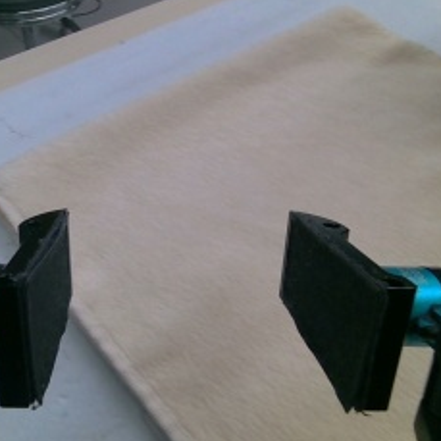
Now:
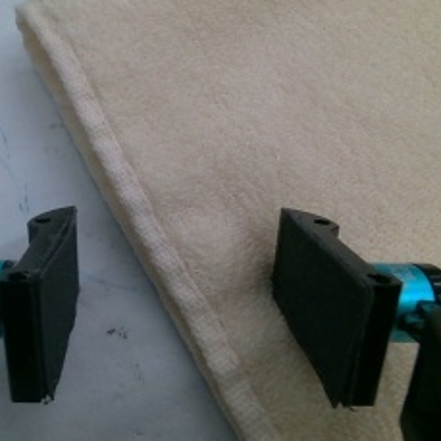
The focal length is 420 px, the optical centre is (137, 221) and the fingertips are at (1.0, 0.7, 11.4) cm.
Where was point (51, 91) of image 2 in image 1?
[5, 225]
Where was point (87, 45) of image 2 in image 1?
[17, 198]
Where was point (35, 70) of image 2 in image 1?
out of view
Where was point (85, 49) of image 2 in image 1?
[16, 200]
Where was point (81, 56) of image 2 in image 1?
[15, 204]
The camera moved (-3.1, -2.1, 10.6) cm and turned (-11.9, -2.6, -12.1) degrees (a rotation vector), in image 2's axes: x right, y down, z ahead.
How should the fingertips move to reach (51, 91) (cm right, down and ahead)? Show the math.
Match in image 1: (5, 225)
Lens distortion: small, but the shift is too small to rely on once the turn is undone
Depth by eye ≈ 13.0 cm
Right of the camera = (x - centre x) × depth / focal length = (51 - 137) × 13.0 / 420 = -2.7 cm
Down from the camera = (y - centre y) × depth / focal length = (91 - 221) × 13.0 / 420 = -4.0 cm
Offset = (right, down, depth) - fingertips = (-2.7, -4.0, 13.0) - (1.0, 0.7, 11.4) = (-3.7, -4.7, 1.6) cm
Would closing now pinch that exact spot? no
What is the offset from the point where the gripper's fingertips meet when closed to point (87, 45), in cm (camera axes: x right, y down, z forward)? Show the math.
Match in image 1: (17, 198)
Lens distortion: too large to triangulate
Depth by eye ≈ 12.7 cm
Right of the camera = (x - centre x) × depth / focal length = (87 - 137) × 12.7 / 420 = -1.5 cm
Down from the camera = (y - centre y) × depth / focal length = (45 - 221) × 12.7 / 420 = -5.3 cm
Offset = (right, down, depth) - fingertips = (-1.5, -5.3, 12.7) - (1.0, 0.7, 11.4) = (-2.5, -6.0, 1.3) cm
Would closing now pinch that exact spot? no
